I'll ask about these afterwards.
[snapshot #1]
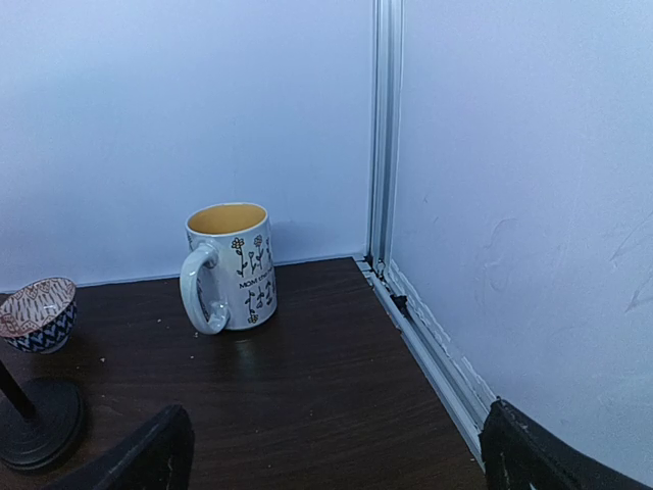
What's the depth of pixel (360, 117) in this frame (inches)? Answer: 18.2 in.
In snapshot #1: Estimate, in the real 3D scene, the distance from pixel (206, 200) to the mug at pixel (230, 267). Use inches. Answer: 7.2 in.
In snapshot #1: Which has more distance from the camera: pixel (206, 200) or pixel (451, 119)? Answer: Pixel (206, 200).
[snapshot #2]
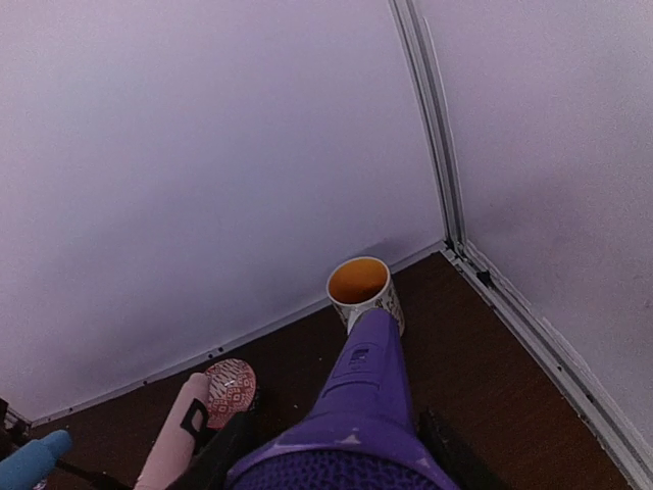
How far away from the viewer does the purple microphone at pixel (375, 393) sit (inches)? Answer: 4.0 in.
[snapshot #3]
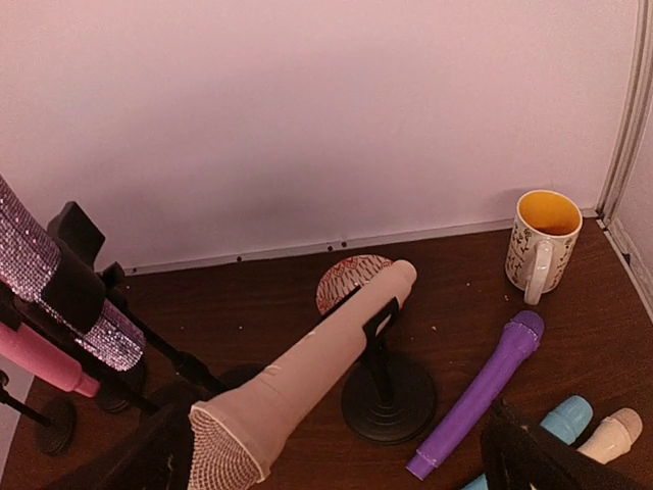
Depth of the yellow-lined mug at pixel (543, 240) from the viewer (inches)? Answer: 13.8 in.
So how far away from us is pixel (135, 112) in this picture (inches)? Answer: 17.2 in.
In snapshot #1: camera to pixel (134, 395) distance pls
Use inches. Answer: 10.6 in.
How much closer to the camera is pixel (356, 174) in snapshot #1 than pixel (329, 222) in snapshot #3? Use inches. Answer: 3.1 in.
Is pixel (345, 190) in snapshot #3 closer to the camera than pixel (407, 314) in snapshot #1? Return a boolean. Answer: False
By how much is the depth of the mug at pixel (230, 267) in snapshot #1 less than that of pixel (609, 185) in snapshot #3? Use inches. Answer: 5.9 in.
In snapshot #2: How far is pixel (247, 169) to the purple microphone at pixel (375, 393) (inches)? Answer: 16.6 in.
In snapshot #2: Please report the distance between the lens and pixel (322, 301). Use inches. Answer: 24.5 in.
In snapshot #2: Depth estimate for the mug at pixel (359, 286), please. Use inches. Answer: 19.5 in.
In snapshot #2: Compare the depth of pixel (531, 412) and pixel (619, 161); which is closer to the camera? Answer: Pixel (619, 161).
